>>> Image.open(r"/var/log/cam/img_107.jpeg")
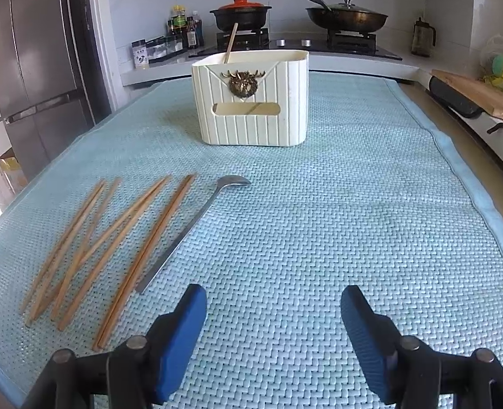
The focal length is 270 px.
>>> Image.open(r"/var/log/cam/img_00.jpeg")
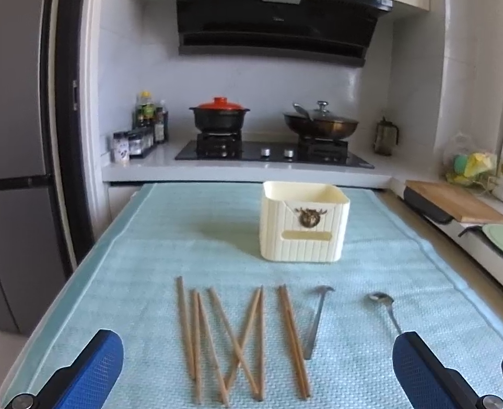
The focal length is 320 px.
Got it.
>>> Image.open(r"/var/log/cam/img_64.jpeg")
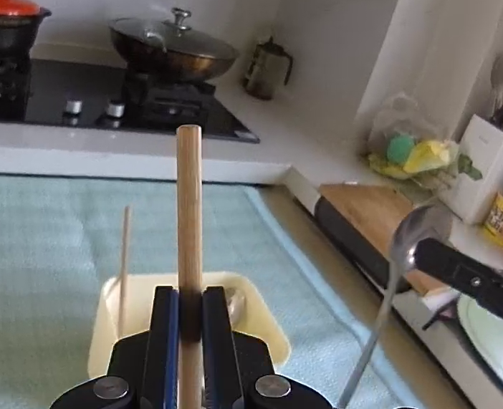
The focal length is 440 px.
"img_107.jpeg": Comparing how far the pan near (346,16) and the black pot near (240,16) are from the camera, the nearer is the pan.
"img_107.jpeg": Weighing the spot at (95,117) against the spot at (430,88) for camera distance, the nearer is the spot at (430,88).
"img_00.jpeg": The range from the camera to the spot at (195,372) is 34.8 cm.
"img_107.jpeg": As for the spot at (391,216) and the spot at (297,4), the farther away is the spot at (297,4).
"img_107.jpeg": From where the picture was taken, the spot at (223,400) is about 14.1 cm away.
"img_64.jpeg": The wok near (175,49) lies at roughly 88.5 cm from the camera.
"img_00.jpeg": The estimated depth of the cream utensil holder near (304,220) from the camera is 58.8 cm.
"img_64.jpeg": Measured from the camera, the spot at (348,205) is 84.2 cm away.
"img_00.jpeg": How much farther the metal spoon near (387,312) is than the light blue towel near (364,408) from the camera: 17.3 cm.
